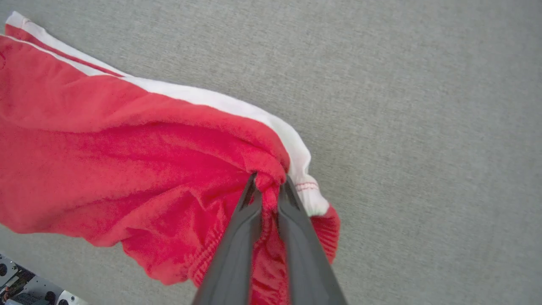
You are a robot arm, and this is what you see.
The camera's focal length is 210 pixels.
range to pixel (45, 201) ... 15 cm
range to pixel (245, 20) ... 17 cm
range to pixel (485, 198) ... 16 cm
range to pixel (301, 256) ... 6 cm
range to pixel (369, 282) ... 16 cm
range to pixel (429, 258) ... 15 cm
